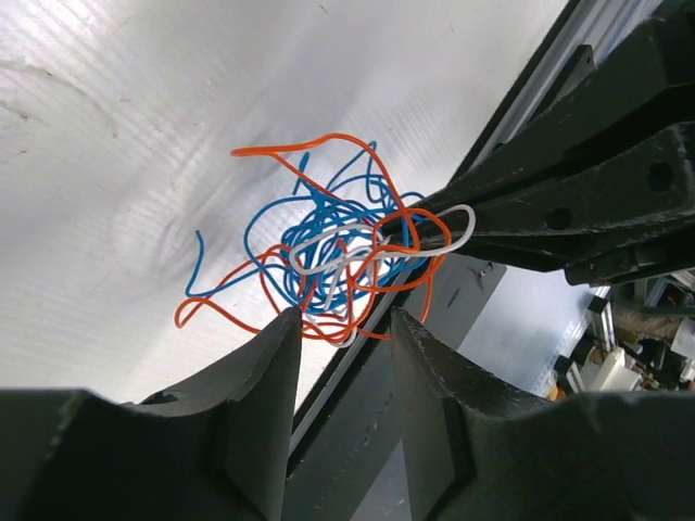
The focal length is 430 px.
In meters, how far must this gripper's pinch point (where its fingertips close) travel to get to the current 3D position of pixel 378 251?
0.040

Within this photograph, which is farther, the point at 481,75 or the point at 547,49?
the point at 547,49

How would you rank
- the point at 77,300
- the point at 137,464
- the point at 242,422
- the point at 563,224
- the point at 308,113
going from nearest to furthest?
the point at 137,464, the point at 242,422, the point at 563,224, the point at 77,300, the point at 308,113

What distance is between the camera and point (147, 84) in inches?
6.73

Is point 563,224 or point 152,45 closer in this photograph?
point 563,224

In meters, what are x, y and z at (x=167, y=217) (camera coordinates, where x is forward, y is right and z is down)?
(0.197, -0.085, -0.023)

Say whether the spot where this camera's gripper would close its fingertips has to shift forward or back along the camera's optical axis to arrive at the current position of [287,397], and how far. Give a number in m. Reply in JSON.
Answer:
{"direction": "back", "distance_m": 0.036}

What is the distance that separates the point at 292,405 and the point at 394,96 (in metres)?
0.208

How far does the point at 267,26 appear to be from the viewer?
0.196m

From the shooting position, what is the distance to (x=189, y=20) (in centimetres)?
17.3

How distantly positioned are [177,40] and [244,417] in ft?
0.538

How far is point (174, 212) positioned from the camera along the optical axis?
0.650 ft

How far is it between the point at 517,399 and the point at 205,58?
0.600 ft

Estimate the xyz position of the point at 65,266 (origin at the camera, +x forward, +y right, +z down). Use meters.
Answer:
(0.175, -0.118, 0.000)

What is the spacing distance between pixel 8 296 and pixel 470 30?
0.306 m

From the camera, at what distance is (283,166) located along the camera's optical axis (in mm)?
230

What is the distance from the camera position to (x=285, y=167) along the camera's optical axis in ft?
0.756

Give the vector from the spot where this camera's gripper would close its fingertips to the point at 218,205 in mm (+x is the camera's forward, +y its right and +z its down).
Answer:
(63, -64, -48)

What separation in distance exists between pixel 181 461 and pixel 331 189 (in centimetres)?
21.9

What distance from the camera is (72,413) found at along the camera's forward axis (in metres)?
0.033

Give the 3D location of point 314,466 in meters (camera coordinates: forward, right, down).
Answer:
(0.350, -0.030, 0.164)

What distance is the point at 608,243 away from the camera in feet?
0.501

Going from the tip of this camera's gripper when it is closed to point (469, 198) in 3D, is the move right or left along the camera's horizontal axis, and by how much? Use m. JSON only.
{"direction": "right", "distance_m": 0.048}

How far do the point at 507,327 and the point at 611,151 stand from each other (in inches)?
16.95

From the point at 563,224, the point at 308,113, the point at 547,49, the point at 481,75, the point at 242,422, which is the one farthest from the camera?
the point at 547,49

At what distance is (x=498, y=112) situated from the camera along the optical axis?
0.351 meters

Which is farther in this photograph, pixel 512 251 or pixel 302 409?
pixel 302 409
